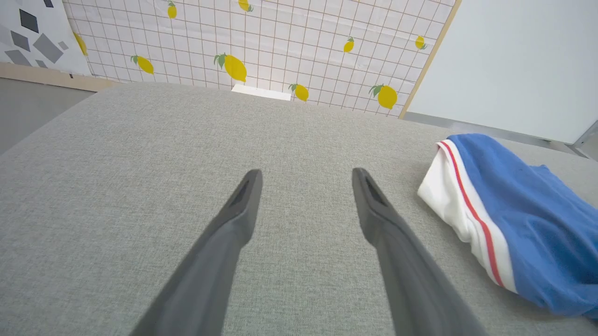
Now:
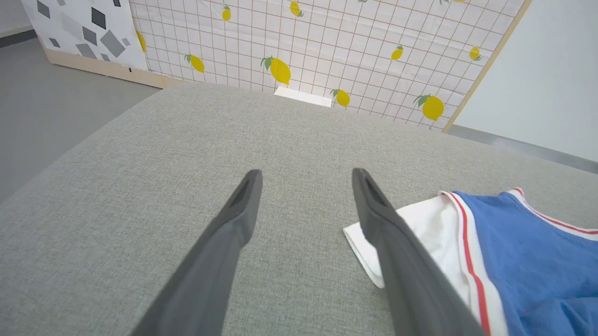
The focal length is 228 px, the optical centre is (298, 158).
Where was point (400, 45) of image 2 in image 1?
[350, 38]
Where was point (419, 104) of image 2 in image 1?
[374, 94]
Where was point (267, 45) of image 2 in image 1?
[219, 41]
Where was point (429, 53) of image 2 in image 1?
[378, 44]
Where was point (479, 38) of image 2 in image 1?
[423, 27]
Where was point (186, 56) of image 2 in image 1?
[132, 57]
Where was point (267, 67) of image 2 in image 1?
[221, 65]
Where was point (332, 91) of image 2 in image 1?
[291, 86]
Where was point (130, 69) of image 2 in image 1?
[70, 75]
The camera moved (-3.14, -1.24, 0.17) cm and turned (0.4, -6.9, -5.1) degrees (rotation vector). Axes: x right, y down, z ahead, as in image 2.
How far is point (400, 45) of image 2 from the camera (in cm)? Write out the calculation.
Same point in image 1: (350, 38)
Lens distortion: small
With the camera's turn undone = (350, 38) rotated by (-0.4, 6.9, 5.1) degrees = (391, 42)
Disparity in x = 391 − 400 = -9 px, too small to triangulate
Estimated depth ≈ 72.7 cm
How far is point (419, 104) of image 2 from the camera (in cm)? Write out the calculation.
Same point in image 1: (374, 94)
Lens distortion: small
With the camera's turn undone = (374, 94) rotated by (-0.4, 6.9, 5.1) degrees = (411, 101)
Disparity in x = 411 − 419 = -8 px, too small to triangulate
Estimated depth ≈ 83.7 cm
